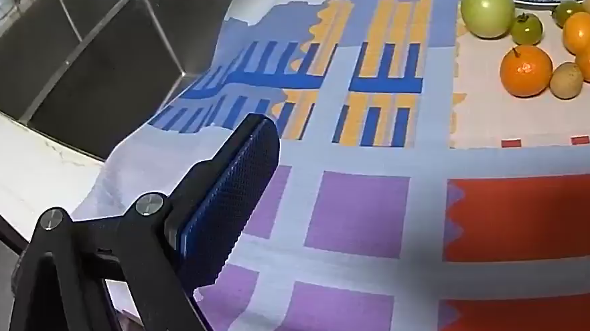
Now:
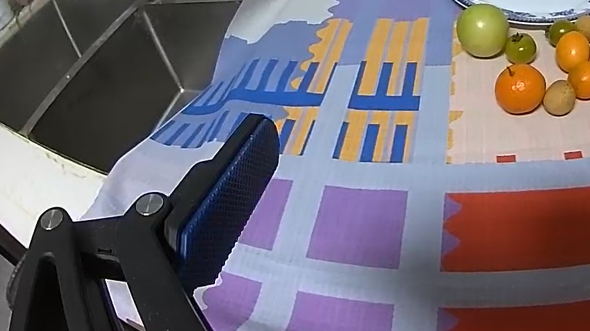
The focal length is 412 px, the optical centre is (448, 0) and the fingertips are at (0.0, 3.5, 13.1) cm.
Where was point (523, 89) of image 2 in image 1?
[529, 71]
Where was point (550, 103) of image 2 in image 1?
[557, 86]
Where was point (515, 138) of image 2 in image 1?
[520, 122]
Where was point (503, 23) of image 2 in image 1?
[509, 4]
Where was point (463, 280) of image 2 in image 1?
[465, 271]
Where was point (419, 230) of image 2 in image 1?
[421, 218]
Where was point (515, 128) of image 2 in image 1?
[520, 112]
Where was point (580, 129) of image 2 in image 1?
[587, 114]
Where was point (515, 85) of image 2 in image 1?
[521, 67]
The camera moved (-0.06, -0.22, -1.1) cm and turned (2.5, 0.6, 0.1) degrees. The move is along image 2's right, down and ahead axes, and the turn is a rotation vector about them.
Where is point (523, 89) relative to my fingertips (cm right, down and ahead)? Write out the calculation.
Same point in image 1: (529, 71)
Lens distortion: small
Corrected for the turn = (529, 71) rotated by (-2.5, -0.6, -0.1) degrees = (525, 89)
Parallax in x = 525 - 523 = 2 px, too small to triangulate
Depth ≈ 31.2 cm
Right of the camera ≈ 5.8 cm
Down from the camera ≈ 6.9 cm
From the fingertips = (right, down, depth) - fingertips = (5.8, 6.9, 31.2) - (0.0, 3.5, 13.1) = (5.8, 3.4, 18.1) cm
Between the fingers? no
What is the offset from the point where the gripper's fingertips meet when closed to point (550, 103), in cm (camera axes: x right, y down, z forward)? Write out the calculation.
Same point in image 1: (557, 86)
Lens distortion: small
Corrected for the turn = (557, 86) rotated by (-2.5, -0.6, -0.1) degrees = (554, 104)
Parallax in x = 554 - 550 = 4 px, too small to triangulate
Depth ≈ 31.3 cm
Right of the camera ≈ 8.1 cm
Down from the camera ≈ 8.2 cm
From the fingertips = (right, down, depth) - fingertips = (8.1, 8.2, 31.3) - (0.0, 3.5, 13.1) = (8.1, 4.7, 18.2) cm
Between the fingers? no
